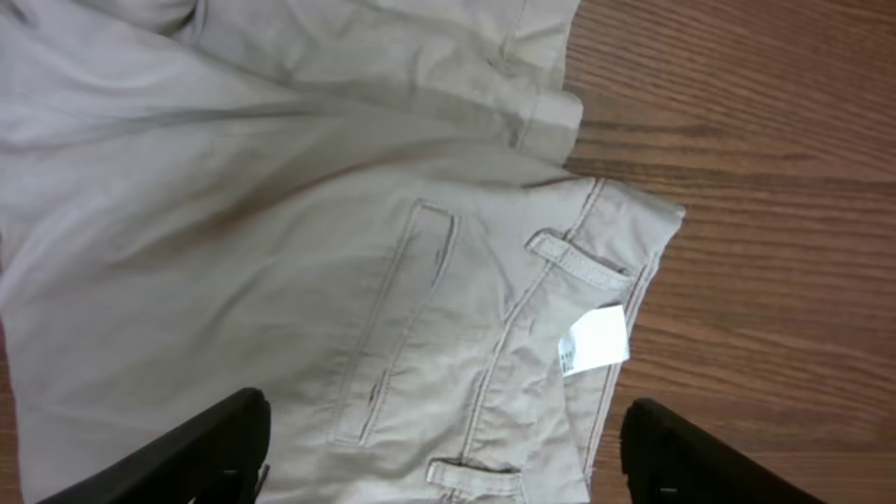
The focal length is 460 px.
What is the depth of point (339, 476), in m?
0.253
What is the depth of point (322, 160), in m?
0.216
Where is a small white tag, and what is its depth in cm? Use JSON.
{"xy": [592, 347], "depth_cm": 26.7}
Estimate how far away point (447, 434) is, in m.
0.262
